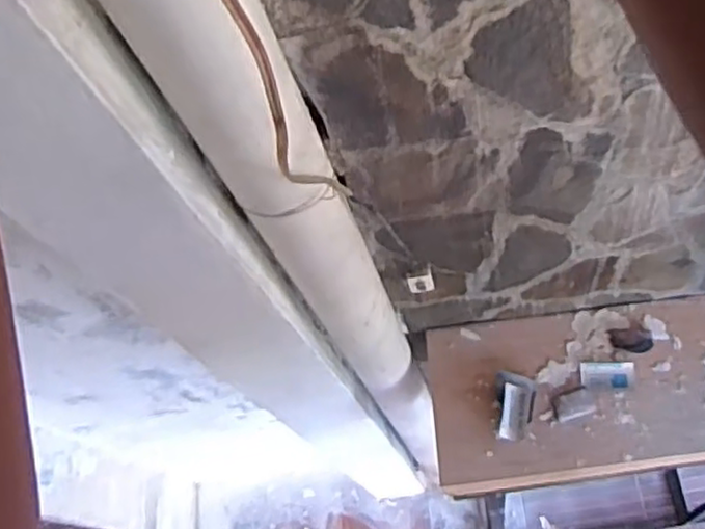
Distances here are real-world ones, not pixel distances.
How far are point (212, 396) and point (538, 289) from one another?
0.866m

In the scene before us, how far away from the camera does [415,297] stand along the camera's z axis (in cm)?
128.5

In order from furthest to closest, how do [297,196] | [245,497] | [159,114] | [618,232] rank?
[245,497], [618,232], [297,196], [159,114]

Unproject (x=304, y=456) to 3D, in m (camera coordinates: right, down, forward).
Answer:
(-0.145, 0.651, 2.559)

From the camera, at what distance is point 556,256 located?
3.803 feet

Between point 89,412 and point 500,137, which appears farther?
point 89,412

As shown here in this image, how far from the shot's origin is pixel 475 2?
0.667 m

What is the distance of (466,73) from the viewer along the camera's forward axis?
2.466 feet

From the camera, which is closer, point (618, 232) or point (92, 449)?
point (618, 232)

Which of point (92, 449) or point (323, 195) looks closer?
point (323, 195)

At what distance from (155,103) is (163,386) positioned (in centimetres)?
111.8

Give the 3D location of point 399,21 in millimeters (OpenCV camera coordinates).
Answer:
(47, -233, 687)

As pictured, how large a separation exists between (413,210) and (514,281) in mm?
314

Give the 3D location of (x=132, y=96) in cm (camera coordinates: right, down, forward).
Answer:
(-18.2, -14.4, 65.3)

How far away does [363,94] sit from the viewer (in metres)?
0.786

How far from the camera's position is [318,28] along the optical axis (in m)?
0.702

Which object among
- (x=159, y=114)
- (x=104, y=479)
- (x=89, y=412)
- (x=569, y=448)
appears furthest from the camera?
(x=104, y=479)

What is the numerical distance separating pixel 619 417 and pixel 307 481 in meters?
1.497

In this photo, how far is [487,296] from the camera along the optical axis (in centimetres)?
130.7

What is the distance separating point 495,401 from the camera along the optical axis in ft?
4.358

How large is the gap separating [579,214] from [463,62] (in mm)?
405

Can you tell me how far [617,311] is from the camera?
135.4cm

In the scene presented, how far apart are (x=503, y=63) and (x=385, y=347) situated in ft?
2.220
